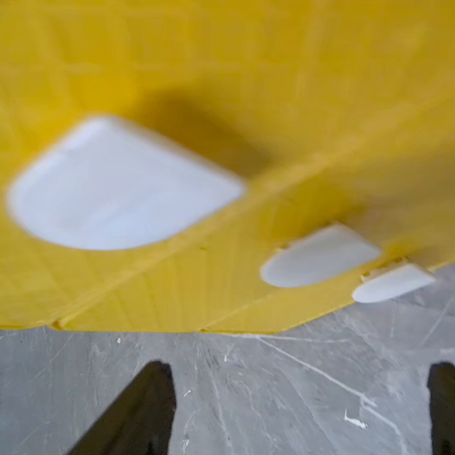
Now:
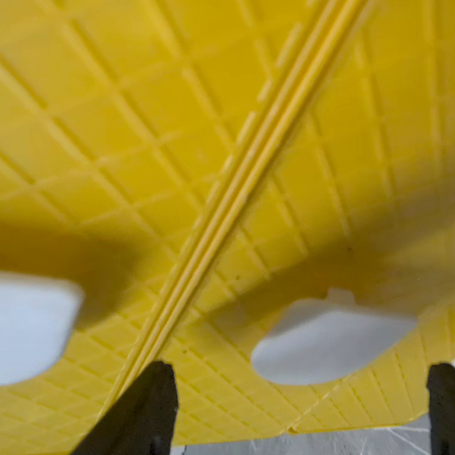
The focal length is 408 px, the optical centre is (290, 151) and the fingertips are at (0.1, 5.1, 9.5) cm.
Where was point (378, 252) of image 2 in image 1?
[369, 204]
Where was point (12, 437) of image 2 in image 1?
out of view
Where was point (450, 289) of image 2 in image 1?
[394, 239]
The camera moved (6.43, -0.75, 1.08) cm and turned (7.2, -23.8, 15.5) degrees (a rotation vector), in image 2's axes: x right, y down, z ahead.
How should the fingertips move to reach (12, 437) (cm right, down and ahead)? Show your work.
Match in image 1: out of view, so can't triangulate
Estimated depth ≈ 12.5 cm
Right of the camera ≈ -8.6 cm
Down from the camera ≈ 8.2 cm
From the fingertips = (right, down, depth) − fingertips = (-8.6, 8.2, 12.5) − (0.1, 5.1, 9.5) = (-8.7, 3.1, 3.0) cm
Between the fingers? no
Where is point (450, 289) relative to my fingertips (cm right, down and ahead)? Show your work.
Match in image 1: (394, 239)
Lens distortion: small
Corrected for the turn = (394, 239) rotated by (-7.2, 23.8, -15.5) degrees = (654, 256)
Shift in x = 654 − 450 = 204 px
Pixels from centre = 654 − 290 = 364 px
Depth = (focal length × move right − pixels from centre × move ahead) ÷ shift = (408 × 6.43 − 364 × 1.08) ÷ 204 = (2623.44 − 393.12) ÷ 204 = 2230.32 ÷ 204 = 10.9 cm
Right of the camera ≈ 4.3 cm
Down from the camera ≈ 3.4 cm
From the fingertips = (right, down, depth) − fingertips = (4.3, 3.4, 10.9) − (0.1, 5.1, 9.5) = (4.2, -1.7, 1.4) cm
Between the fingers? no
